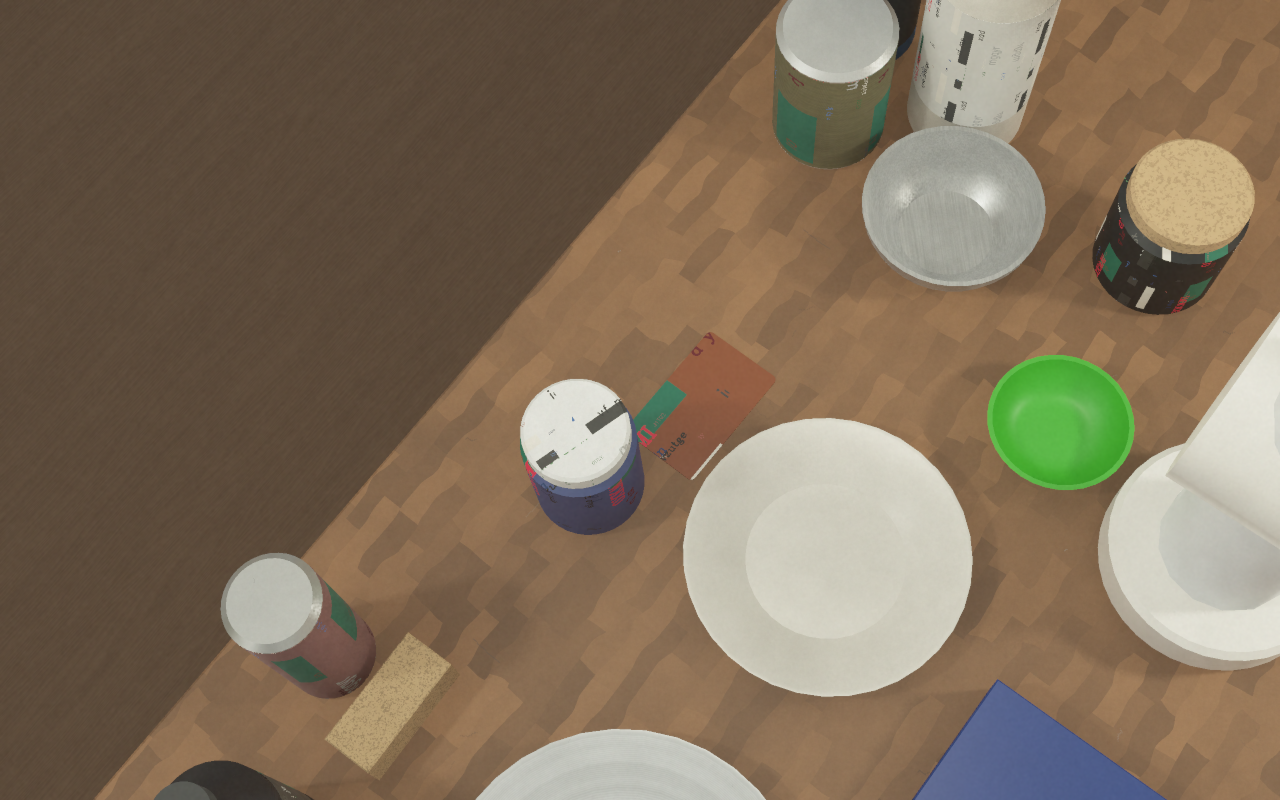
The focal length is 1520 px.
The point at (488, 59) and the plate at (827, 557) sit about 131.1 centimetres from each other.
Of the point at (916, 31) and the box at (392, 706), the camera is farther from the point at (916, 31).
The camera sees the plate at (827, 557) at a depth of 90.4 centimetres.
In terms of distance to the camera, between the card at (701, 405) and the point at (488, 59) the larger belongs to the point at (488, 59).
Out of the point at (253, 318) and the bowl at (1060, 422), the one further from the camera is the point at (253, 318).
